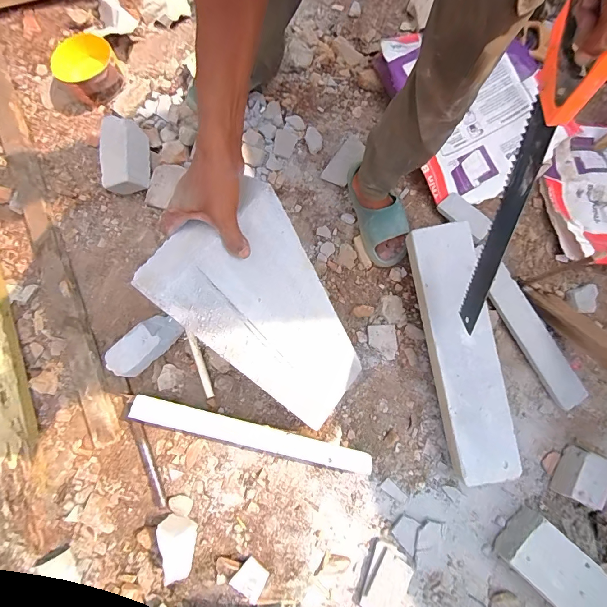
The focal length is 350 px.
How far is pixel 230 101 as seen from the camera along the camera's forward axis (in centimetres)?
36.3

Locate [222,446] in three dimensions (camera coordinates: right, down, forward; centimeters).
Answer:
(-20.9, 37.0, 91.4)

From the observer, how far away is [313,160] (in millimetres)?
1025

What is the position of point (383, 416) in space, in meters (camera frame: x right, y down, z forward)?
(0.204, 0.288, 0.901)

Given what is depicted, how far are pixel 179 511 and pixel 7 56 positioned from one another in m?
1.430

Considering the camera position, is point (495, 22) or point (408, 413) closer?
point (495, 22)

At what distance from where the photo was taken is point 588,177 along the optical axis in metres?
0.961

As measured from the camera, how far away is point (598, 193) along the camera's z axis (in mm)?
970

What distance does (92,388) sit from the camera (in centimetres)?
92.3

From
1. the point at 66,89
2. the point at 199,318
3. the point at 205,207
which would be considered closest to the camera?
the point at 205,207

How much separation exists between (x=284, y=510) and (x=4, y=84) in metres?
1.436

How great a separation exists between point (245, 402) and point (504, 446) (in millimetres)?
623

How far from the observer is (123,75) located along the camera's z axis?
1.041 meters

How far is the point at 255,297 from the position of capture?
0.498 meters

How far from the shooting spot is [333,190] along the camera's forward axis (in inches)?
39.84

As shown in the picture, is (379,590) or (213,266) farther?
(379,590)

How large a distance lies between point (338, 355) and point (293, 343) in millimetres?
190

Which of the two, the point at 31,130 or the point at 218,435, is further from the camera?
the point at 31,130

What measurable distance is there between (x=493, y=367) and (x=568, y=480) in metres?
0.314

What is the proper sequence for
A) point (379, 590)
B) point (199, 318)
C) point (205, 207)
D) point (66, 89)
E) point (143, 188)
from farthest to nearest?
point (66, 89) → point (143, 188) → point (379, 590) → point (199, 318) → point (205, 207)

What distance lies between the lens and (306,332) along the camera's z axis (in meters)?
0.632

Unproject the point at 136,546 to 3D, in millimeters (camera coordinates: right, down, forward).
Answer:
(-449, 654, 951)

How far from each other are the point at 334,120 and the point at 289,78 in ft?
0.586
